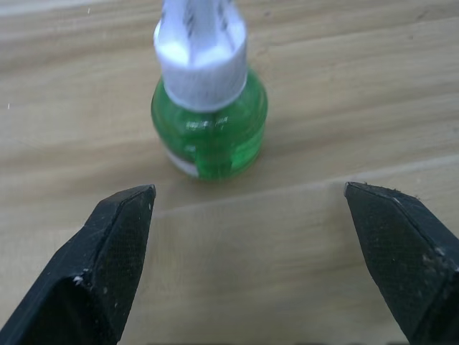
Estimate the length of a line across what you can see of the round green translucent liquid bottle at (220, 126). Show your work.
Real size ~ 3.6 cm
Opposite edges: (158, 133), (265, 121)
Size in the image = sqrt((265 - 158)**2 + (133 - 121)**2) = 108 px
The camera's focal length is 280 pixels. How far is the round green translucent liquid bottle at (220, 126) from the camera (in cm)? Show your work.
Distance from the camera = focal length * real size / size in the image = 280 * 3.6 / 108 = 9.3 cm
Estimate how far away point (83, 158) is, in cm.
12.4
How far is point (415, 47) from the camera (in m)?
0.143
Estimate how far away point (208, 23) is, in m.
0.063
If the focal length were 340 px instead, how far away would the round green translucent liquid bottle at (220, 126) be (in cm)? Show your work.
Distance from the camera = focal length * real size / size in the image = 340 * 3.6 / 108 = 11.3 cm
